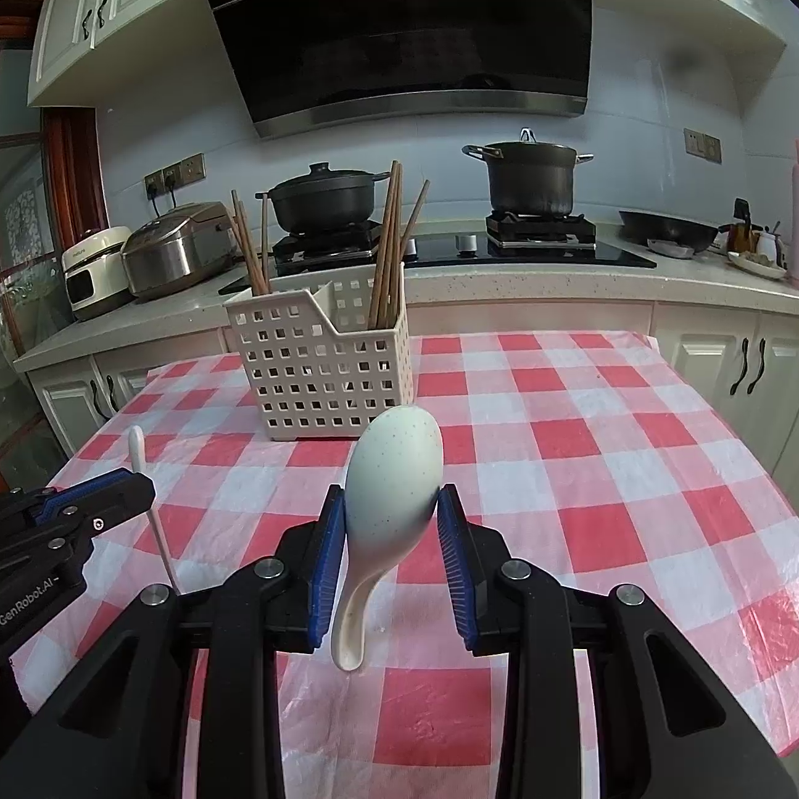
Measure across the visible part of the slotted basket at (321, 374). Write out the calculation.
Physical size ~ 16.2 cm
Edges: (312, 273), (333, 436)
Size in pixels = sqrt((333 - 312)**2 + (436 - 273)**2) = 164 px
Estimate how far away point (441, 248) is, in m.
0.712
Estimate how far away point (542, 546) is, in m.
0.227
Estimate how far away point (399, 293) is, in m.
0.333
